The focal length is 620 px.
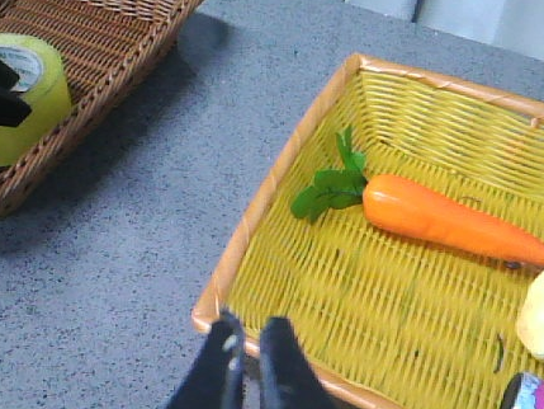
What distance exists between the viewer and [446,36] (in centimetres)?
65.6

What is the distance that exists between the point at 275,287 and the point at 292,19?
356mm

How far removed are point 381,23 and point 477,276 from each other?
1.068 ft

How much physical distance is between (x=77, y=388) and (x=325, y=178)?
216 mm

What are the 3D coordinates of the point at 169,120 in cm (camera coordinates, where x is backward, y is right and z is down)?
(-55.4, -9.3, -7.6)

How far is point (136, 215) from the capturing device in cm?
48.2

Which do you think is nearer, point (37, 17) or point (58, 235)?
point (58, 235)

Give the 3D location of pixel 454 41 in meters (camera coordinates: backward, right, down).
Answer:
(-0.651, 0.188, -0.169)

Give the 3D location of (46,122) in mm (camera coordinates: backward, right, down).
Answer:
(-476, -176, -64)

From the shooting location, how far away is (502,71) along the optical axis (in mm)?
621

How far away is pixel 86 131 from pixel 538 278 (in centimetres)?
36.1

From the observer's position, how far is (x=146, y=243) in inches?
18.34

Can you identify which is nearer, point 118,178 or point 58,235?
point 58,235

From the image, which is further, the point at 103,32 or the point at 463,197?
the point at 103,32

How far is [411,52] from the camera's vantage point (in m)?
0.635

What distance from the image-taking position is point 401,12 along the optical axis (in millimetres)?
670

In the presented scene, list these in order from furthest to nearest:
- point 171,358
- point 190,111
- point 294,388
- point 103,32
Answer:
1. point 103,32
2. point 190,111
3. point 171,358
4. point 294,388

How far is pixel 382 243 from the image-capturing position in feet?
1.525

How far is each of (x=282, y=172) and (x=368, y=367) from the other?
14.0 centimetres

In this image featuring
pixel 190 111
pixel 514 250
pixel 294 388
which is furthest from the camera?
pixel 190 111

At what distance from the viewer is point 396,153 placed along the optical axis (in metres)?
0.527

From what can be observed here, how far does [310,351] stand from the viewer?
403mm

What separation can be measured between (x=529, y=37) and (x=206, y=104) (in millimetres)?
328
